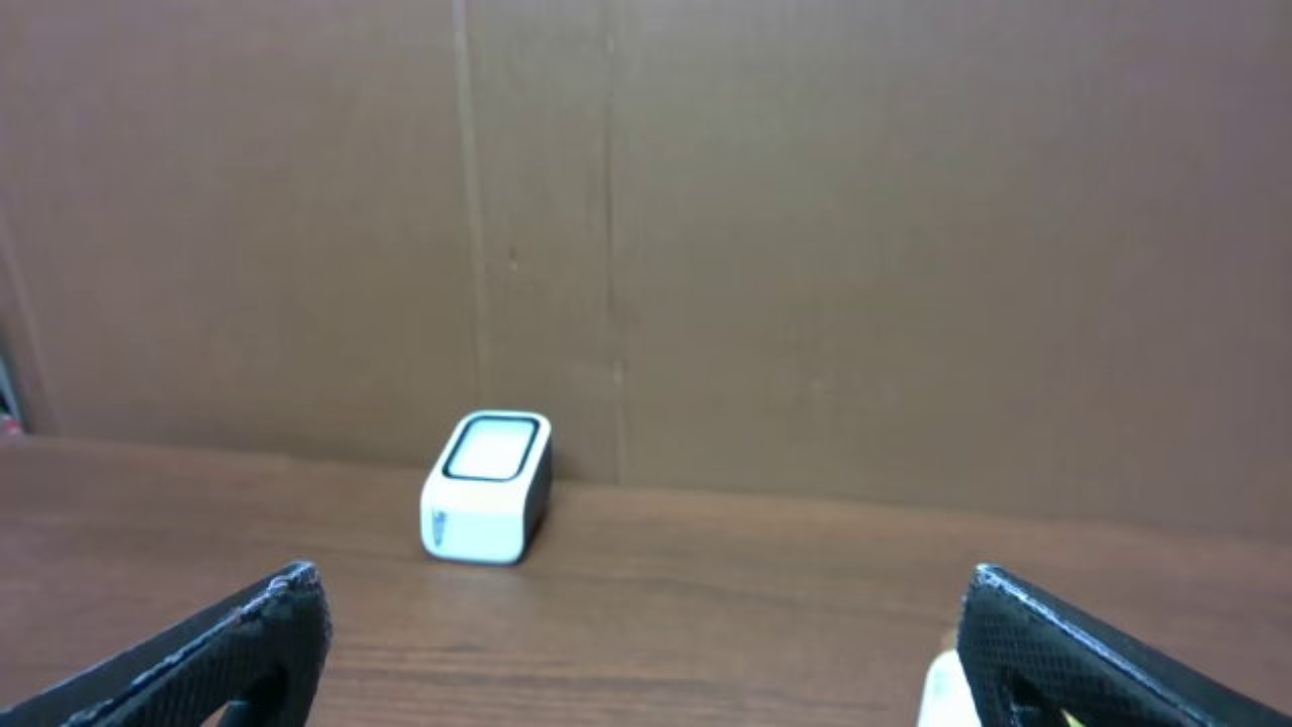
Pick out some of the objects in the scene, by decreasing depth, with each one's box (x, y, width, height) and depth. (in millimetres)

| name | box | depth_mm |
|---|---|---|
| brown cardboard panel | [0, 0, 476, 462] | 725 |
| brown cardboard panel | [466, 0, 152, 481] | 599 |
| brown cardboard panel | [612, 0, 680, 529] | 552 |
| white object | [420, 410, 131, 153] | 537 |

